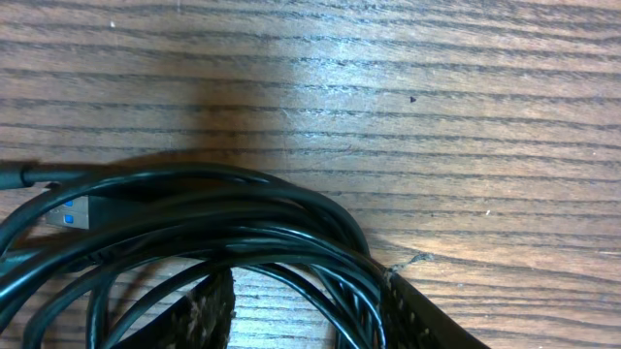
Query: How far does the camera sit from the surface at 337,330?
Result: 0.117 m
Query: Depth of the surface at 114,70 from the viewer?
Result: 0.090 m
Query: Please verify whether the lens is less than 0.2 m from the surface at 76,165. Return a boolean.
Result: True
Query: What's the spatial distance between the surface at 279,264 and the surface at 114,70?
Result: 0.079 m
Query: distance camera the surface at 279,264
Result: 0.109 m
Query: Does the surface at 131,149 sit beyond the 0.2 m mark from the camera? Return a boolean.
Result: False
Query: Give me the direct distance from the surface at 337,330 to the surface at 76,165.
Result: 0.103 m
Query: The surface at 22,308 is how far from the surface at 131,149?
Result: 0.062 m
